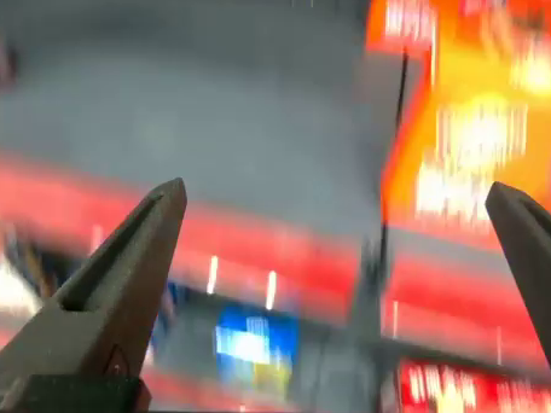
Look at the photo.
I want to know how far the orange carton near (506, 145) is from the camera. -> About 19cm.
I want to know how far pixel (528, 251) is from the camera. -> About 9cm.
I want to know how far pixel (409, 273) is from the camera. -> About 23cm.
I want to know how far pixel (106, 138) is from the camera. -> About 27cm.
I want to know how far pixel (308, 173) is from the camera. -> About 26cm.
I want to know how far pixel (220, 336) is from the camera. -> About 47cm.
